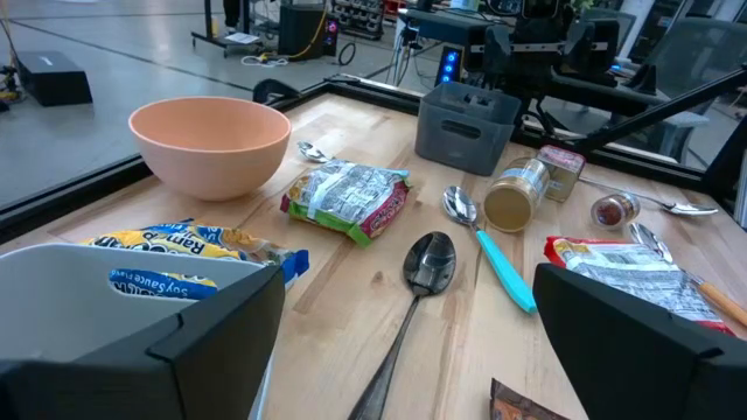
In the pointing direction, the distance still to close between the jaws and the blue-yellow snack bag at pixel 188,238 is 12.8 cm.
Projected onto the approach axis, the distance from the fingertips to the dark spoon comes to 20.2 cm.
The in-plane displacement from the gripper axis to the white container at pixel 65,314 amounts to 18.2 cm to the left and 6.8 cm down.
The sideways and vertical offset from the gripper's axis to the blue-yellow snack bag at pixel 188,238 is 13.3 cm to the left and 4.4 cm down.
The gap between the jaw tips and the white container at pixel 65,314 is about 20.9 cm.
